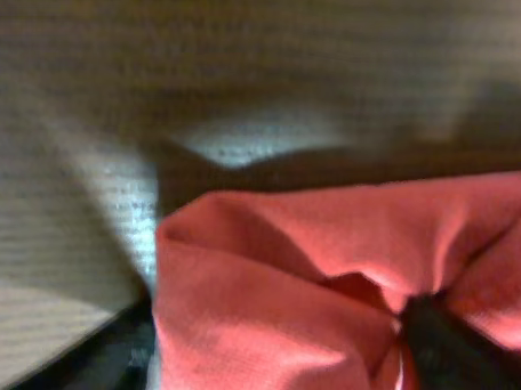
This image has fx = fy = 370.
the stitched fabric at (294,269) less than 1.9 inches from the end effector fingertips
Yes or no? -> yes
